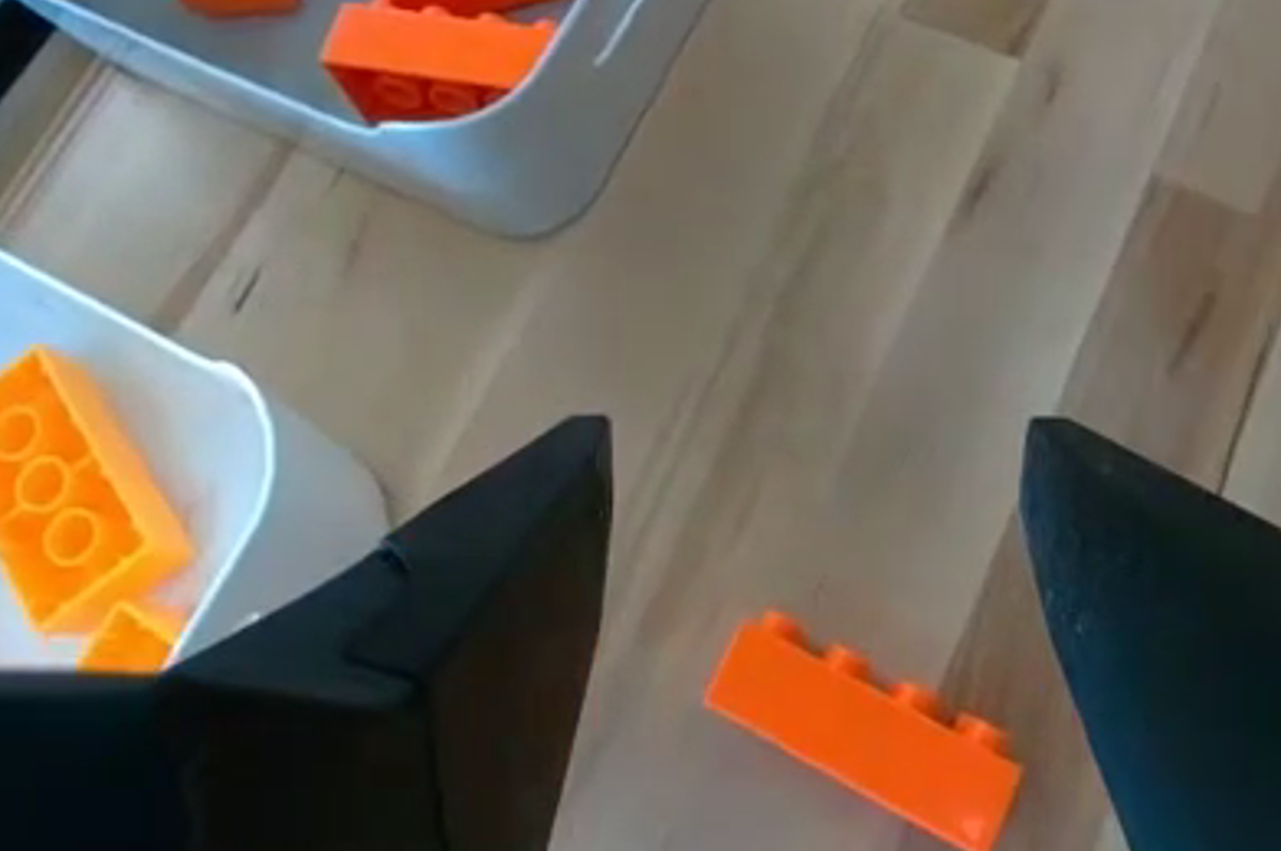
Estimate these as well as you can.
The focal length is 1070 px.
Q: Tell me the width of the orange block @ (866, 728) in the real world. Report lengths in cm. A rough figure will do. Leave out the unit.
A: 2
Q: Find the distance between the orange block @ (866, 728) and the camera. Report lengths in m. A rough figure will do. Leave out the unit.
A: 0.22
